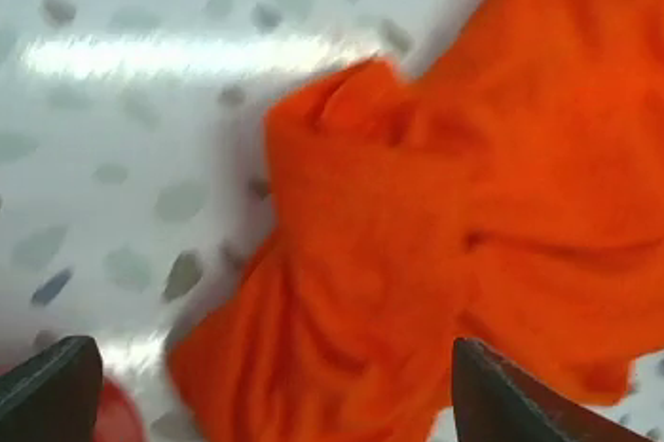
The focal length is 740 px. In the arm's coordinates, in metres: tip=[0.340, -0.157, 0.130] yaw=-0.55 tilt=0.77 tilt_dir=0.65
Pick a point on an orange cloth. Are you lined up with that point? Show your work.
Orange cloth: at (649, 156)
Where the gripper would land if it went straight down: (165, 251)
Offset right in the picture ≈ 0.216 m
Offset up in the picture ≈ 0.035 m
Picture right, in the arm's axes = (cos(yaw), sin(yaw)) = (cos(-0.55), sin(-0.55)) = (0.853, -0.523)
Picture up, in the arm's axes = (-sin(yaw), cos(yaw)) = (0.523, 0.853)
Move = offset right · picture right + offset up · picture up = 0.216 · (0.853, -0.523) + 0.035 · (0.523, 0.853) = (0.203, -0.083) m
Goal = tip + move = (0.340, -0.157) + (0.203, -0.083) = (0.543, -0.240) m
Length of the move = √(0.203² + (-0.083)²) = 0.219 m
Lined up (within 0.02 m)? 0.219 ≥ 0.02, so no
